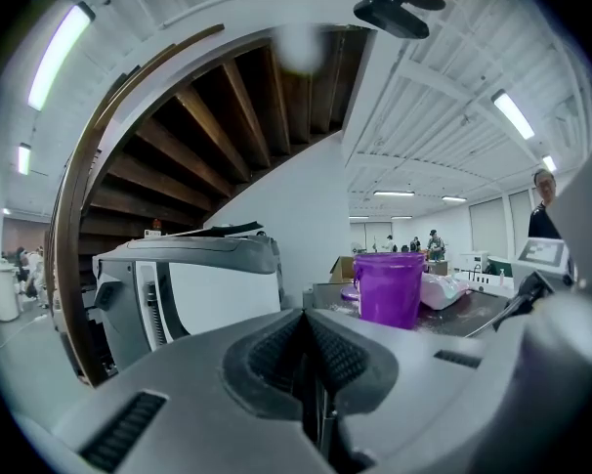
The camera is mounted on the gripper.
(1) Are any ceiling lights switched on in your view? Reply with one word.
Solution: Yes
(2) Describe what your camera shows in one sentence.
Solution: A wide fisheye view of a bright white-walled workspace shows my gripper in the foreground, a purple bucket on a dark surface, a wooden staircase overhead, grey equipment on the left and several people in the background.
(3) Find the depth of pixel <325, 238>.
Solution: 1.66 m
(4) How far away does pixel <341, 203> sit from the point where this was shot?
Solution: 1.68 m
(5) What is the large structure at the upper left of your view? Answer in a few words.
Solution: A wooden staircase
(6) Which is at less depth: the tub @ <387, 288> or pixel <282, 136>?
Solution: the tub @ <387, 288>
